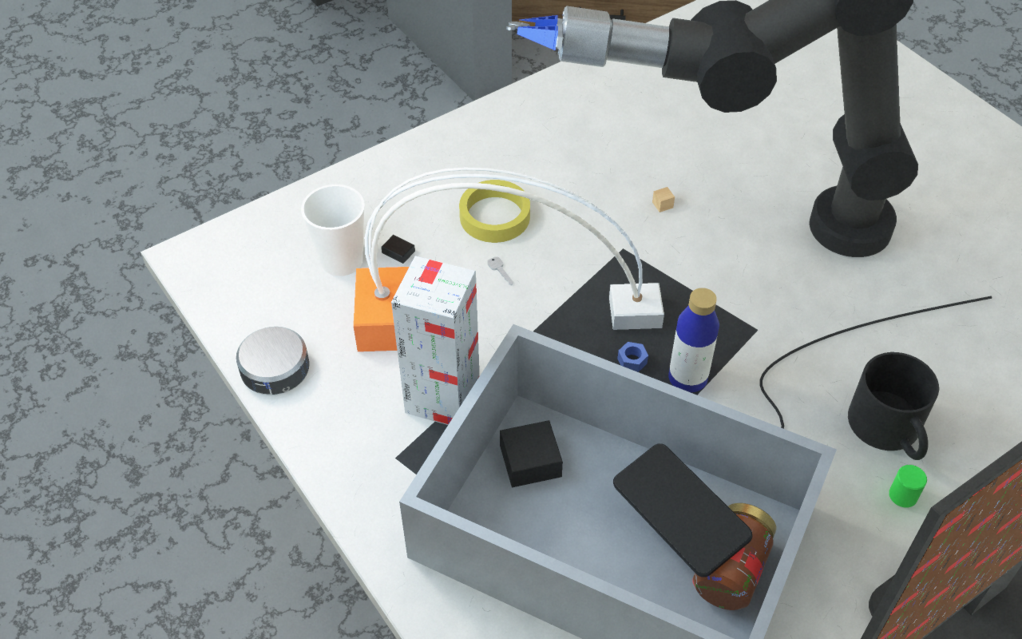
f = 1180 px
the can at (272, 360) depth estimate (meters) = 1.43
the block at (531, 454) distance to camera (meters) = 1.34
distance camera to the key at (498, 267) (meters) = 1.56
